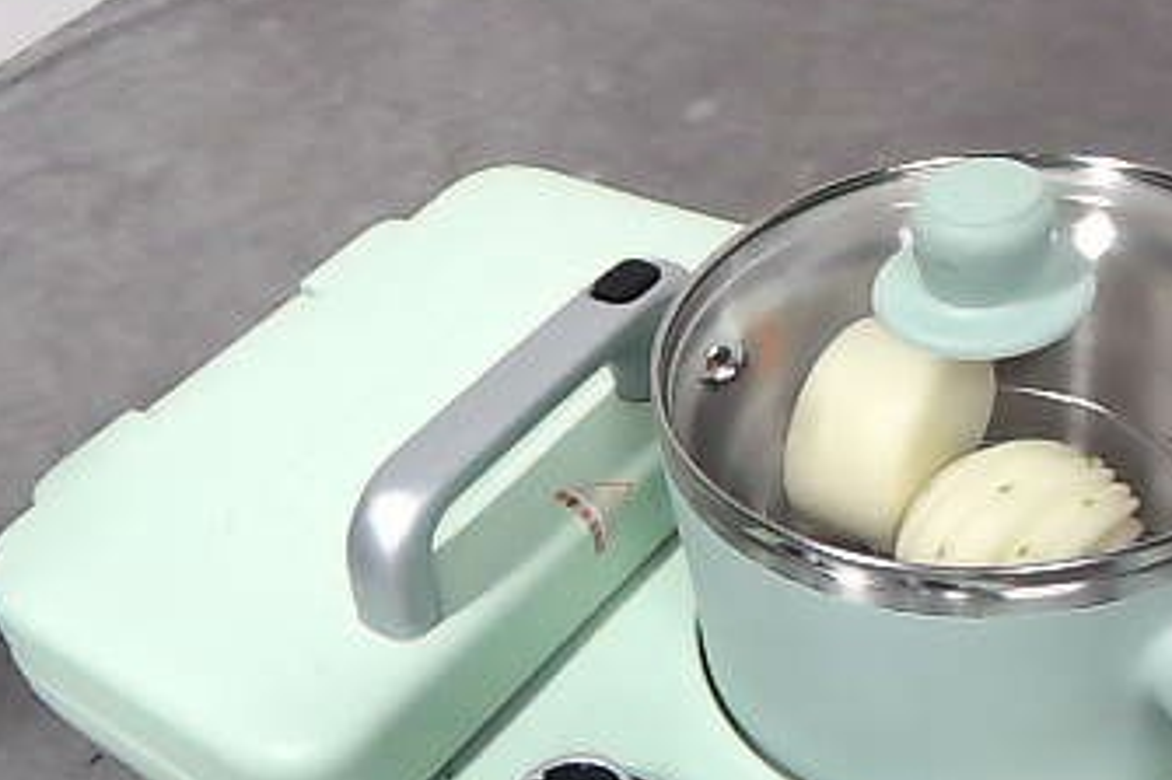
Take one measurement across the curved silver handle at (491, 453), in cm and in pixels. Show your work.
Real size ≈ 13.2 cm
Edges: (355, 602), (668, 263)
Size in pixels = √((668 − 355)² + (602 − 263)²) = 461 px
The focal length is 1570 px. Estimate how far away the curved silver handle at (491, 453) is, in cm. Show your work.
Distance = focal length × real size ÷ size in pixels = 1570 × 13.2 ÷ 461 = 45.0 cm
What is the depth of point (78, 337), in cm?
71.1
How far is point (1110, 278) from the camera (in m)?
0.396
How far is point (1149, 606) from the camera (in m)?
0.329
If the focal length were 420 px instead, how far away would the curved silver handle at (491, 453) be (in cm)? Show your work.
Distance = focal length × real size ÷ size in pixels = 420 × 13.2 ÷ 461 = 12.0 cm
